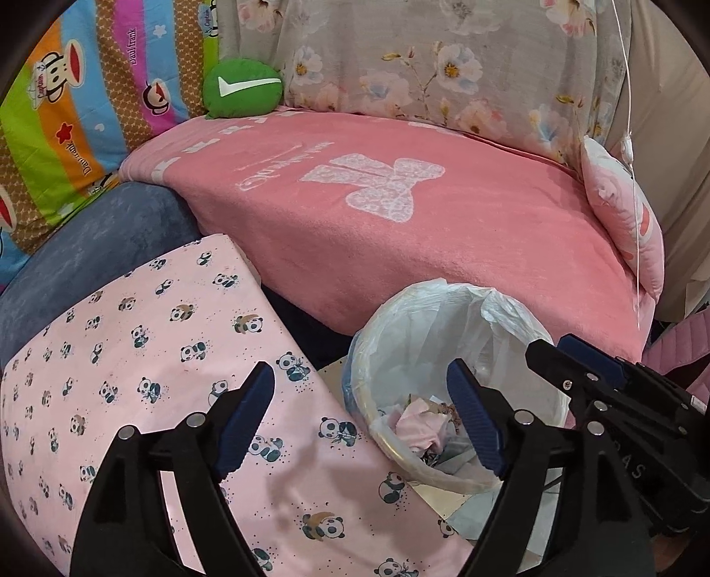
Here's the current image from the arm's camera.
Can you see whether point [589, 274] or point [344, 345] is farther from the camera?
point [344, 345]
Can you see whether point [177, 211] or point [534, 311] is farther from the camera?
point [177, 211]
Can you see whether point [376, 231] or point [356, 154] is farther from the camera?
point [356, 154]
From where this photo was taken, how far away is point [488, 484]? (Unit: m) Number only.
0.168
